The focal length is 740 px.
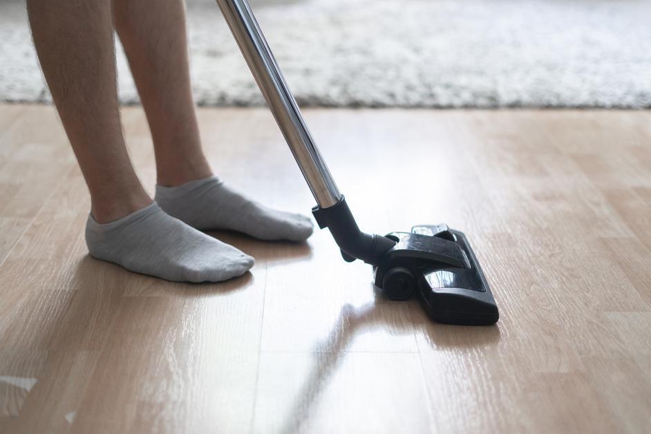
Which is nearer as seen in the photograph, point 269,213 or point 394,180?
point 269,213

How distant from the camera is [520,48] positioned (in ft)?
7.13

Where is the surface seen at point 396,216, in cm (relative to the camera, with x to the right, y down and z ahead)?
(11, 0, 116)

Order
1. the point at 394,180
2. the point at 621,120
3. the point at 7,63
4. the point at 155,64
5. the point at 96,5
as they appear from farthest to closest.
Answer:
the point at 7,63, the point at 621,120, the point at 394,180, the point at 155,64, the point at 96,5

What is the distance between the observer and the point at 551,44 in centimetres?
222

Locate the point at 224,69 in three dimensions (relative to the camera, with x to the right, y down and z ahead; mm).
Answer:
(-264, -385, 1937)

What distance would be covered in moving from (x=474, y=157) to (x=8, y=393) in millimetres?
968

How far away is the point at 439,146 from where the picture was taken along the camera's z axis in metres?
1.49

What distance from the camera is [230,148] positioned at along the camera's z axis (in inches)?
57.2

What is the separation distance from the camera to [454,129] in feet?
5.20

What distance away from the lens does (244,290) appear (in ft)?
3.05

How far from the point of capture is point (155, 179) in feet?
4.28

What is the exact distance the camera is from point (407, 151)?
1461 millimetres

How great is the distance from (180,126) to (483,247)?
18.5 inches

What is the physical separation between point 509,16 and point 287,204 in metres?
1.65

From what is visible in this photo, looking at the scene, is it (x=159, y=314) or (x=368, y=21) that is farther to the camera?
(x=368, y=21)

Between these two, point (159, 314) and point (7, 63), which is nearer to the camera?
point (159, 314)

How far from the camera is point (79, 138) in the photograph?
0.91 m

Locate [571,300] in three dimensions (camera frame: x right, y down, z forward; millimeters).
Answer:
(305, 104, 919)

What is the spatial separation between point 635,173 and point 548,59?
2.60ft

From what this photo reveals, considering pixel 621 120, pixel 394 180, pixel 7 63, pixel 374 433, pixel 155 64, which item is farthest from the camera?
pixel 7 63

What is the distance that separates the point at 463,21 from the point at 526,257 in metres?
1.61

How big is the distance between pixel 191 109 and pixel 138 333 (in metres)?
0.38
